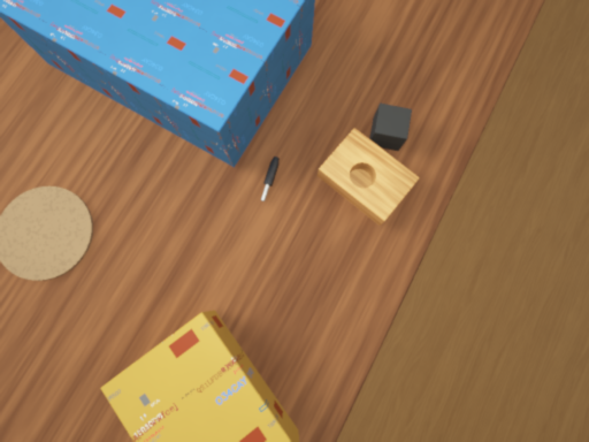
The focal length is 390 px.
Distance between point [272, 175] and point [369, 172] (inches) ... 4.0
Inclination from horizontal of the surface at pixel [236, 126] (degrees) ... 90
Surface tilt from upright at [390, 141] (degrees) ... 2
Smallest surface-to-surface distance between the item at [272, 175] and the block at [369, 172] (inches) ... 1.6
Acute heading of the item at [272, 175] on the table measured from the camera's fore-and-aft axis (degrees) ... 13
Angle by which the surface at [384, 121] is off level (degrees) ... 0
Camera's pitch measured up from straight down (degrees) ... 11
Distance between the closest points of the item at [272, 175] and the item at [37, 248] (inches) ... 6.8
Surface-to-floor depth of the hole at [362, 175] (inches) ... 0.8
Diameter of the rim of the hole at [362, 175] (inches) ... 1.0
